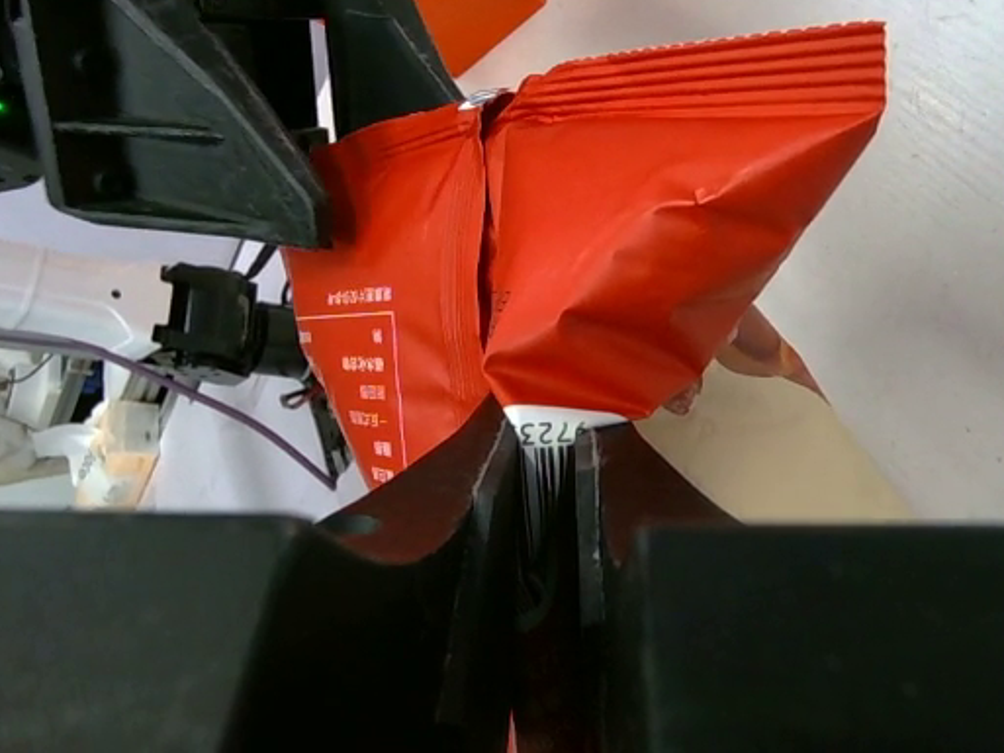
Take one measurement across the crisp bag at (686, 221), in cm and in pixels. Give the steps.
Physical size: about 4.9 cm
Edges: (664, 47), (705, 366)
Size in the image = sqrt((705 - 664)^2 + (366 - 47)^2) = 322 px
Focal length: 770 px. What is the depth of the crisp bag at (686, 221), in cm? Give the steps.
Depth = focal length * physical size / size in the image = 770 * 4.9 / 322 = 11.7 cm
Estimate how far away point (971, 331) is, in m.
0.273
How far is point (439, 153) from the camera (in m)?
0.156
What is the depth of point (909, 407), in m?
0.285
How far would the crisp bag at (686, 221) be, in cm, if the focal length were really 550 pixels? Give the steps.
Depth = focal length * physical size / size in the image = 550 * 4.9 / 322 = 8.4 cm
